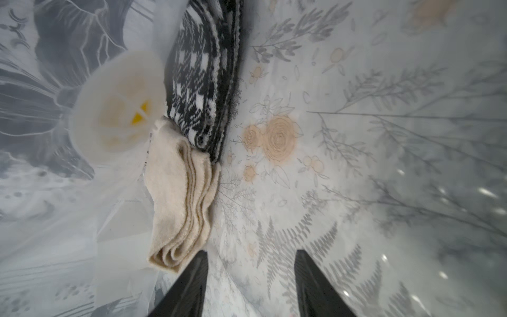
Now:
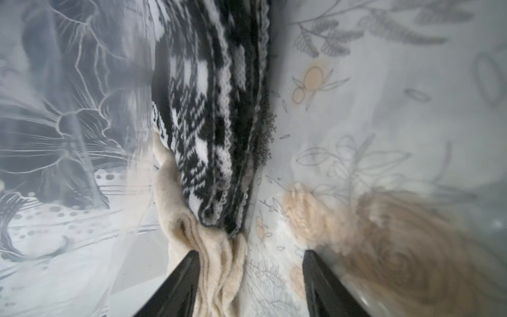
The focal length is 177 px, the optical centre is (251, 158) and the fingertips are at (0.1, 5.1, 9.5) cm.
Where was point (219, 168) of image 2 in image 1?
[208, 113]
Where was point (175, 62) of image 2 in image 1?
[184, 54]
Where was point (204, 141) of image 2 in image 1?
[202, 95]
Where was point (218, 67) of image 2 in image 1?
[214, 57]
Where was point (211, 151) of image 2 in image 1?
[205, 101]
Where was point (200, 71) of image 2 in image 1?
[203, 58]
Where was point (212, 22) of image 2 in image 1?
[213, 36]
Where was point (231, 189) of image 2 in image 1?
[214, 127]
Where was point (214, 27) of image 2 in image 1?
[214, 38]
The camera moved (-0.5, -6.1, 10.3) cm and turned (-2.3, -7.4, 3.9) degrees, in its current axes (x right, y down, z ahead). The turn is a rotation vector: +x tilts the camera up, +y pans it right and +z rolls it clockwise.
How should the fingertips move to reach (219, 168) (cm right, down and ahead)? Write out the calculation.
Same point in image 1: (208, 113)
Lens distortion: small, but non-square pixels can throw off triangulation
Depth ≈ 11.2 cm
Right of the camera = (x - centre x) × depth / focal length = (219 - 251) × 11.2 / 177 = -2.0 cm
Down from the camera = (y - centre y) × depth / focal length = (168 - 158) × 11.2 / 177 = 0.6 cm
Offset = (right, down, depth) - fingertips = (-2.0, 0.6, 11.2) - (0.1, 5.1, 9.5) = (-2.1, -4.5, 1.7) cm
Would closing now pinch that exact spot? no
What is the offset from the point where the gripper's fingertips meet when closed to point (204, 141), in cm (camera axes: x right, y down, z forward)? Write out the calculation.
Same point in image 1: (202, 95)
Lens distortion: small, but non-square pixels can throw off triangulation
Depth ≈ 11.1 cm
Right of the camera = (x - centre x) × depth / focal length = (204 - 251) × 11.1 / 177 = -2.9 cm
Down from the camera = (y - centre y) × depth / focal length = (141 - 158) × 11.1 / 177 = -1.1 cm
Offset = (right, down, depth) - fingertips = (-2.9, -1.1, 11.1) - (0.1, 5.1, 9.5) = (-3.0, -6.2, 1.6) cm
Would closing now pinch that exact spot? no
